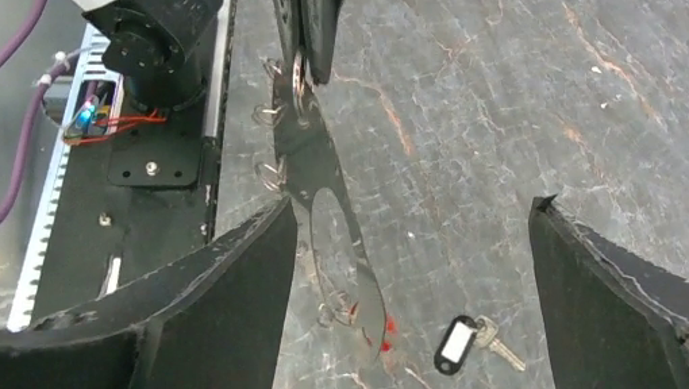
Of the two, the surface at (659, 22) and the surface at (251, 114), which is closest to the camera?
The surface at (251, 114)
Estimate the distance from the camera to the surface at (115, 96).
53.4 centimeters
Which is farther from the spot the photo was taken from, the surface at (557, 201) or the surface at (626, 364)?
The surface at (557, 201)
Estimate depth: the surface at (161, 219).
48.9 centimeters
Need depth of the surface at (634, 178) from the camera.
53.4 centimeters
